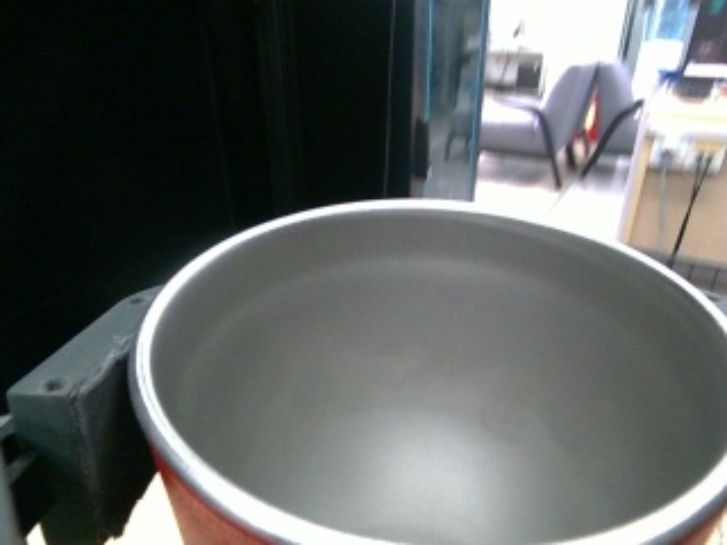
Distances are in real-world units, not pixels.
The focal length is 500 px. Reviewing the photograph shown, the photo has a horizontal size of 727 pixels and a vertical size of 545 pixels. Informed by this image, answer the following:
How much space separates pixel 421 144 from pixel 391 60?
0.264 metres

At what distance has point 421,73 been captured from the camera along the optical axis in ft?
4.606

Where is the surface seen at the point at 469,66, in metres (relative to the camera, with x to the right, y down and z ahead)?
(0.381, -0.740, 1.764)

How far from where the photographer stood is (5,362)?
3.312ft

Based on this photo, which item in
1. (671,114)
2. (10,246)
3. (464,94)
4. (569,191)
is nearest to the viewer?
(10,246)

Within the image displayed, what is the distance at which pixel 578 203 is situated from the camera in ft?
9.450

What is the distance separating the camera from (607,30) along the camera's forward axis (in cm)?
408.4

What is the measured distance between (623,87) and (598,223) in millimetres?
1172

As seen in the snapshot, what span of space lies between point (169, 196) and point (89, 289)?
300 mm

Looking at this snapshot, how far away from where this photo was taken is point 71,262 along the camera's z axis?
1.095 m

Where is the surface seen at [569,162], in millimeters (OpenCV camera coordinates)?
(1435, -767, 3402)

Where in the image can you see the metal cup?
(450, 373)

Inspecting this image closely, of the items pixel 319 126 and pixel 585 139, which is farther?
pixel 585 139

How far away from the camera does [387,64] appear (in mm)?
1299

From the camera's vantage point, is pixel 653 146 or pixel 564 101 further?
pixel 564 101

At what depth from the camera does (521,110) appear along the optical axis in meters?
3.218

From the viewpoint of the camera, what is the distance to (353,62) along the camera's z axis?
1.338m

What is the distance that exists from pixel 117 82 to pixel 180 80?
0.171 metres
